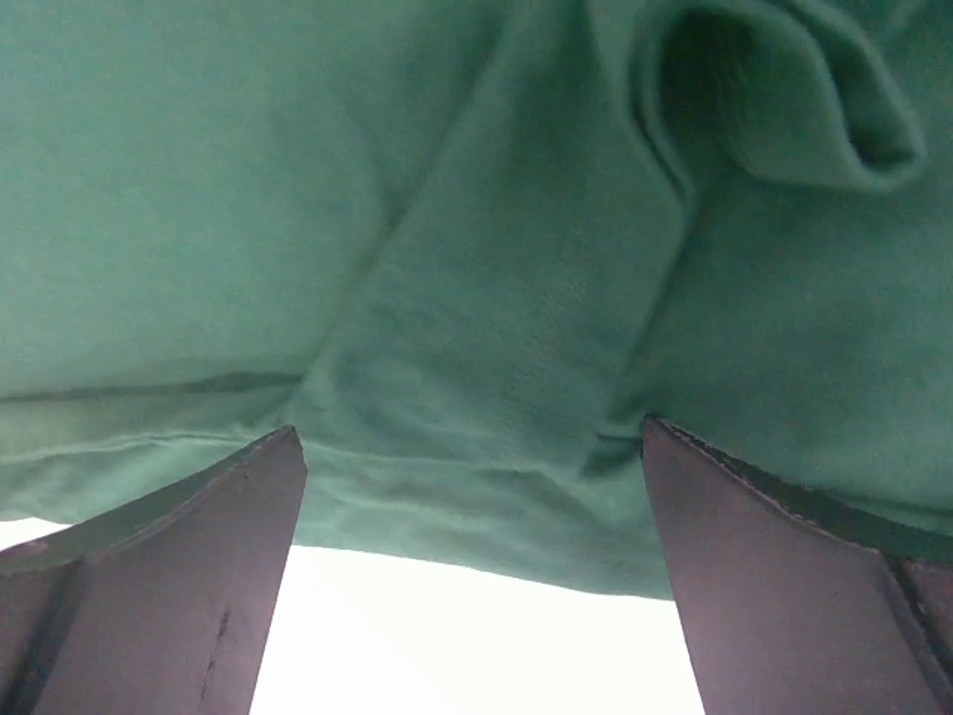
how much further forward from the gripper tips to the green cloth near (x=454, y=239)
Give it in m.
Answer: 0.033 metres
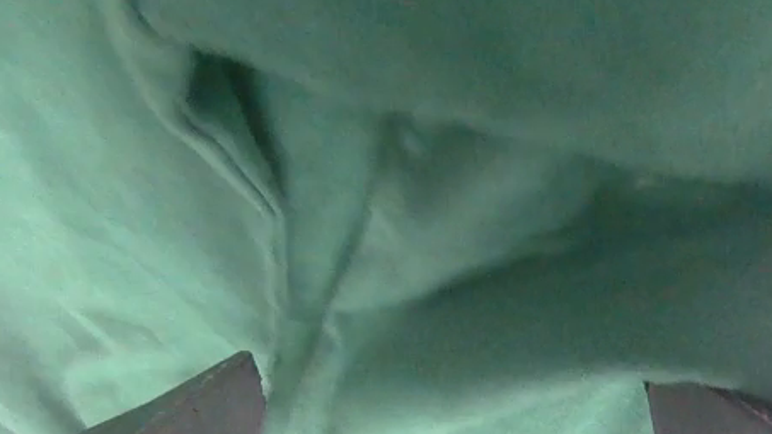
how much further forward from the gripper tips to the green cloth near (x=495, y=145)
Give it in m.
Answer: 0.011 metres
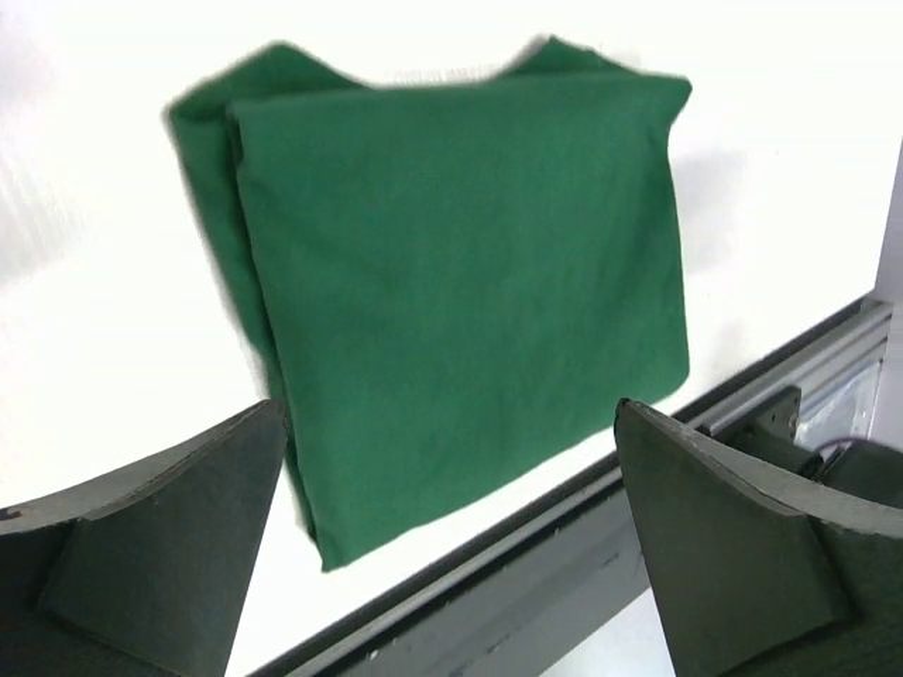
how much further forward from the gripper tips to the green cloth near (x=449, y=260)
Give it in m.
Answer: 0.117 metres
